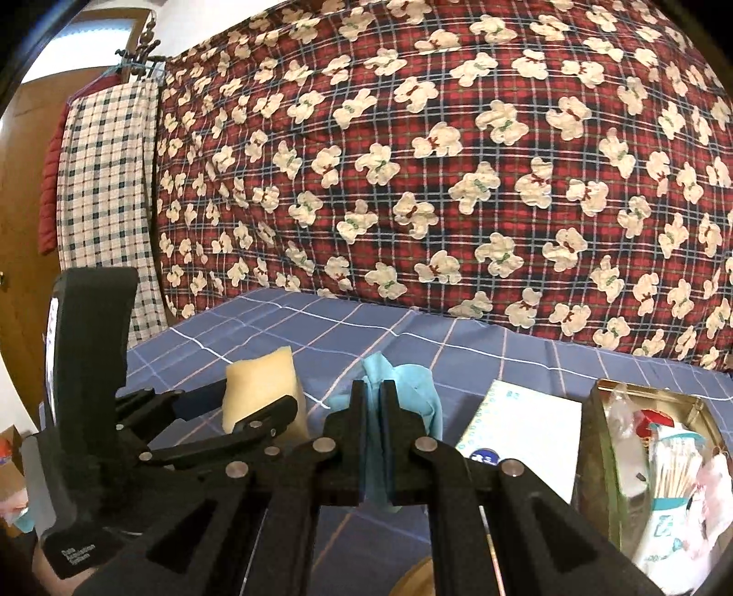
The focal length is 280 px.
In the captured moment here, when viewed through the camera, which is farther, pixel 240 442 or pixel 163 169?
pixel 163 169

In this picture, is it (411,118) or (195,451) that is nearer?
(195,451)

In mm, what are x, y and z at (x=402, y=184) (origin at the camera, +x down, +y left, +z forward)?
(-203, -50, 401)

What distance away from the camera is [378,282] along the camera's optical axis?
19.80 inches

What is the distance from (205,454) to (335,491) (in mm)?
71

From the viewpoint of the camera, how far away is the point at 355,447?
0.272ft

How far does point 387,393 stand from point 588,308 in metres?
0.440

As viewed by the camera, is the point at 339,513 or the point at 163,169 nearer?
the point at 339,513

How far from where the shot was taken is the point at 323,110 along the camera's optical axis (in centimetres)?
39.6

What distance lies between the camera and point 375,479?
0.333 feet

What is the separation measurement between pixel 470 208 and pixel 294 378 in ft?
1.127

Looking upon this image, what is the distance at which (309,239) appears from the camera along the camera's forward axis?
516 mm

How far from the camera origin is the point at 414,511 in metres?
0.169

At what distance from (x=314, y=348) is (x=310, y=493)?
33.6 centimetres

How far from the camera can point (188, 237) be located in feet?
2.293

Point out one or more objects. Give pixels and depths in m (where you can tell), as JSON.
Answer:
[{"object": "metal tin", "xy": [600, 440]}, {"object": "tissue pack", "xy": [522, 422], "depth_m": 0.178}, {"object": "teal cloth", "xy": [412, 390], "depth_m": 0.137}]

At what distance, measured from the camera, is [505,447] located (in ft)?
0.524

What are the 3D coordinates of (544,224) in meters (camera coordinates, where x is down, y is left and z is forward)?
(-0.135, -0.259, 0.344)
